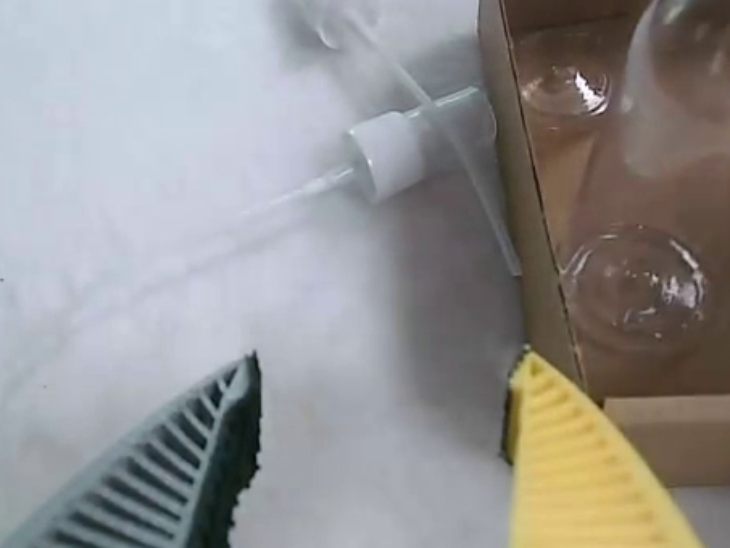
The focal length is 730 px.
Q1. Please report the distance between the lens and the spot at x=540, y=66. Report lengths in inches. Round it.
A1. 7 inches

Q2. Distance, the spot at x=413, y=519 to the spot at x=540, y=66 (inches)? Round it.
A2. 4 inches

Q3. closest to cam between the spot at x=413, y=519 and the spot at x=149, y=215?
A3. the spot at x=413, y=519

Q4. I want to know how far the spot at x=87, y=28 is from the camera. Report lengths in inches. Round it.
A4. 8 inches

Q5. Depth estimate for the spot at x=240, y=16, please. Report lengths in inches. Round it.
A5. 8 inches

